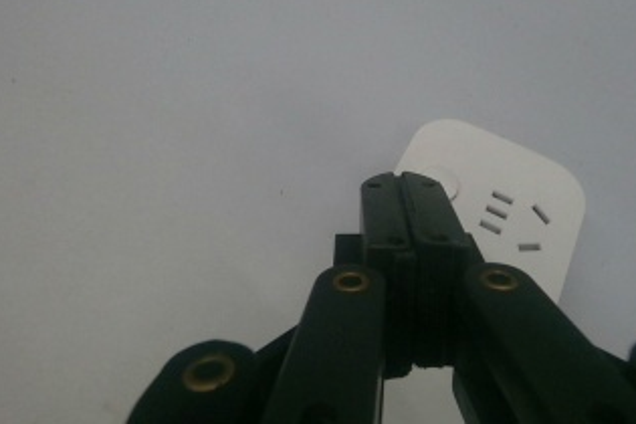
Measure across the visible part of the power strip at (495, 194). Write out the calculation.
Physical size: about 6.8 cm
Endpoints: (408, 143), (577, 243)
Apparent size = sqrt((577 - 408)^2 + (243 - 143)^2) = 196 px
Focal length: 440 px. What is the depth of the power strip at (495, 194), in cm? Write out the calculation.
Depth = focal length * physical size / apparent size = 440 * 6.8 / 196 = 15.3 cm
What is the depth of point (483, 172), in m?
0.160
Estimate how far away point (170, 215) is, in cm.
18.1
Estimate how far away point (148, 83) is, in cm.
21.2
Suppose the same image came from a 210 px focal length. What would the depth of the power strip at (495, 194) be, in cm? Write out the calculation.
Depth = focal length * physical size / apparent size = 210 * 6.8 / 196 = 7.3 cm
